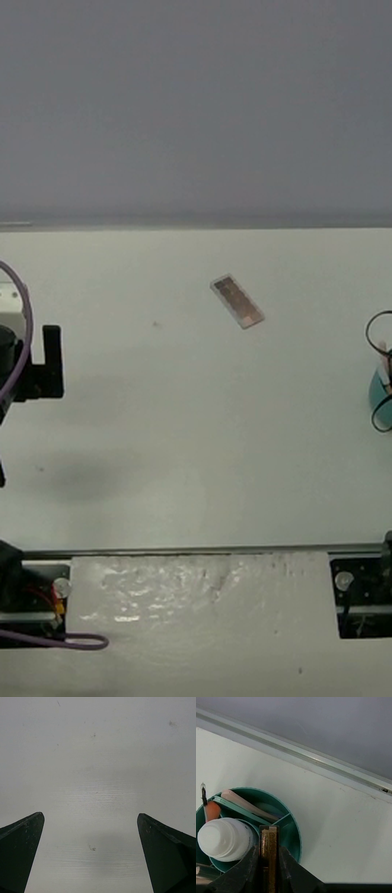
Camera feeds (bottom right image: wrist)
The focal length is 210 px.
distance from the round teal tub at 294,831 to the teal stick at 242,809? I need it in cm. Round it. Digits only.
7

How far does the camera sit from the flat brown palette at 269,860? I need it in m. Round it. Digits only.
0.13

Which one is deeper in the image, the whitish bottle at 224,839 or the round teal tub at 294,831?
round teal tub

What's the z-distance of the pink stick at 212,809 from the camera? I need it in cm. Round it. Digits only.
25

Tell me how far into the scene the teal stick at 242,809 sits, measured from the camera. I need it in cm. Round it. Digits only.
27

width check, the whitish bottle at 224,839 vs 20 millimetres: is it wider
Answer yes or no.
yes

